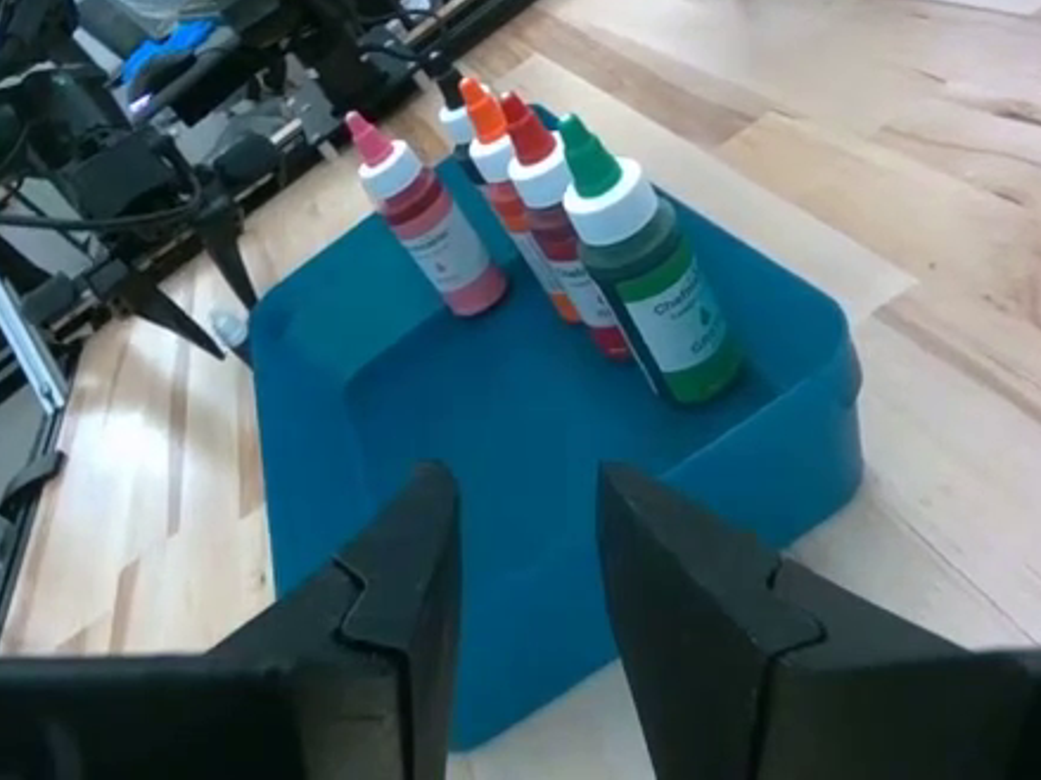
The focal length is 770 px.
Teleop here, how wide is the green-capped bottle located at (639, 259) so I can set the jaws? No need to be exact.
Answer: 31 mm
